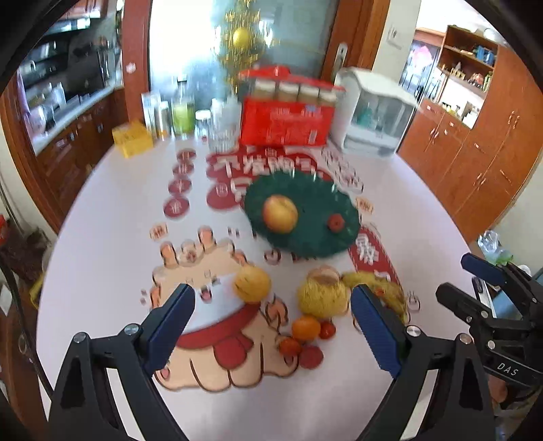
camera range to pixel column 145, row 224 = 352 mm.
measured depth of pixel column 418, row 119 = 1560 mm.
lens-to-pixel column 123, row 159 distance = 477 mm.
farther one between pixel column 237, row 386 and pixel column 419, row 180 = Pixel column 419, row 180.
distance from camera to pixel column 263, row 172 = 502 mm.
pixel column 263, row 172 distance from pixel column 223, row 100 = 320 mm.
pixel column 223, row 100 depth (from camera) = 575 mm.
